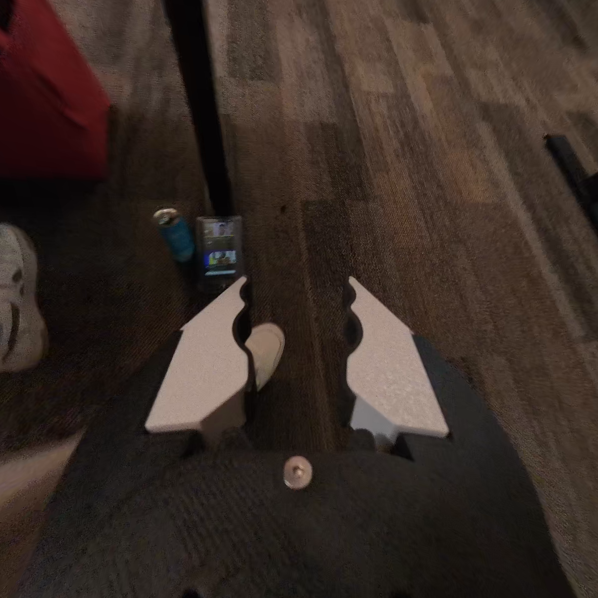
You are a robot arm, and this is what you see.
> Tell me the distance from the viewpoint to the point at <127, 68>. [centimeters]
80.0 centimeters
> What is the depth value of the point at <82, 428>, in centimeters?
49.5 centimeters
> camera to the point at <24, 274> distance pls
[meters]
0.530 meters
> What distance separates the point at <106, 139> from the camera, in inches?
27.8 inches
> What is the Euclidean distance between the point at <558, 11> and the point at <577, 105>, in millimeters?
833 millimeters
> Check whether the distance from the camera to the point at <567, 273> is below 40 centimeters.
no
